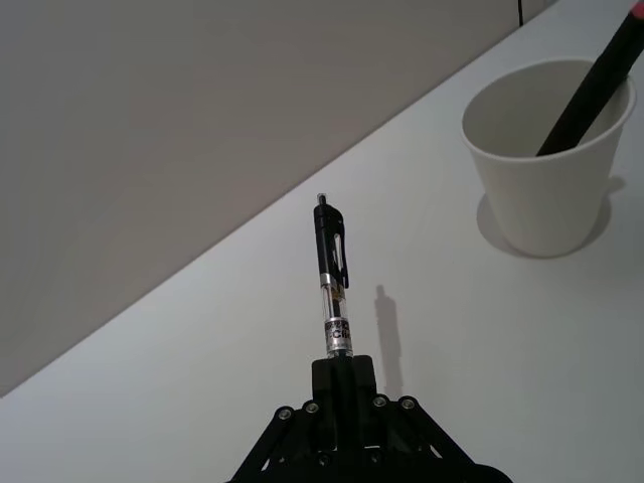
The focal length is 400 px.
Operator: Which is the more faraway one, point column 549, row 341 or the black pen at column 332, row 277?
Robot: Point column 549, row 341
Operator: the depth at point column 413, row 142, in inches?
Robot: About 17.0 inches
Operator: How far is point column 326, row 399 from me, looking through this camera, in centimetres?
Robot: About 15.5 centimetres
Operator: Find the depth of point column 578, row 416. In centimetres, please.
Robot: About 23.5 centimetres
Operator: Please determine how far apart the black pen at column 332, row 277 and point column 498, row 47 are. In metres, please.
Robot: About 0.427 metres
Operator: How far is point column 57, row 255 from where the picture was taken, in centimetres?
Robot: About 40.7 centimetres
